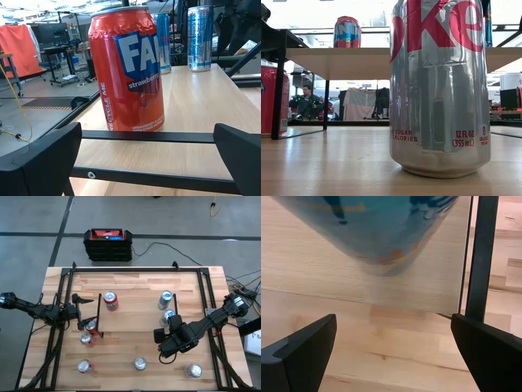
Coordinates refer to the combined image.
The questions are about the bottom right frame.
which farther the spot at pixel x=327, y=286 vs the spot at pixel x=381, y=380: the spot at pixel x=381, y=380
which farther the spot at pixel x=270, y=253 vs the spot at pixel x=311, y=341: the spot at pixel x=270, y=253
which farther the spot at pixel x=510, y=278 vs the spot at pixel x=293, y=359: the spot at pixel x=510, y=278
the spot at pixel x=502, y=242 depth (from camera): 28.3 centimetres
distance the spot at pixel x=270, y=253 to the spot at pixel x=502, y=242: 31.1 centimetres
